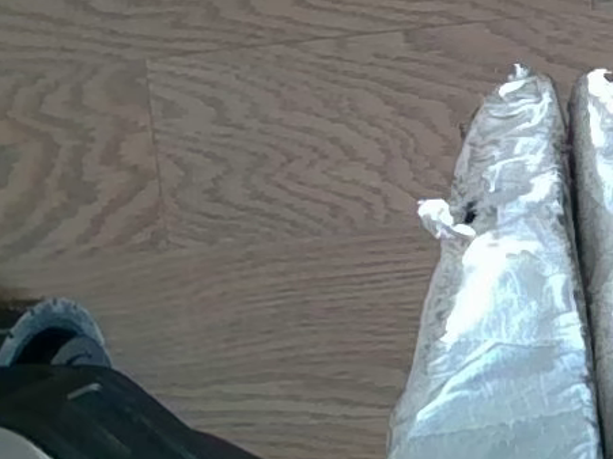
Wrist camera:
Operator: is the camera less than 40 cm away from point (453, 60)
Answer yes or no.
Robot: no
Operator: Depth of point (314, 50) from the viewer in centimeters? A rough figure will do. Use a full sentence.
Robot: In this image, the depth of point (314, 50) is roughly 59 cm.
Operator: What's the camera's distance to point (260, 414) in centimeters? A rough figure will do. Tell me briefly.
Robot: The scene depth at point (260, 414) is 63 cm.
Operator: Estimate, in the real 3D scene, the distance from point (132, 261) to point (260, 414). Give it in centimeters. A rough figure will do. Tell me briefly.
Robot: The Euclidean distance from point (132, 261) to point (260, 414) measures 14 cm.
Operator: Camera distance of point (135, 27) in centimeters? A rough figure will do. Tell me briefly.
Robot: Point (135, 27) appears at a camera distance of 62 cm.
